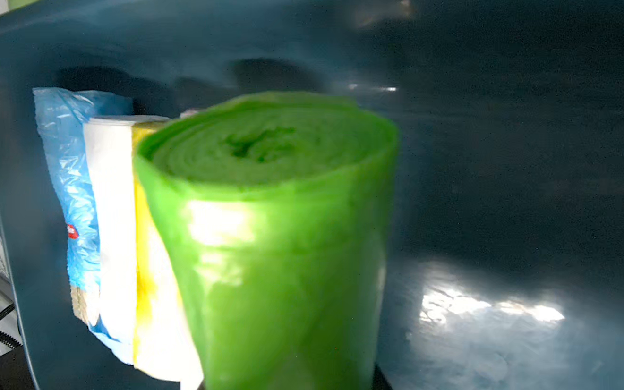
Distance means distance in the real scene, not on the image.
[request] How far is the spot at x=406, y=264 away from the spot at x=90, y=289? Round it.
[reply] 8 in.
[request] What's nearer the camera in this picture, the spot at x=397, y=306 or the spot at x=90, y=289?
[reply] The spot at x=397, y=306.
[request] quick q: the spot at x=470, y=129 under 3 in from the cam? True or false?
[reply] False.
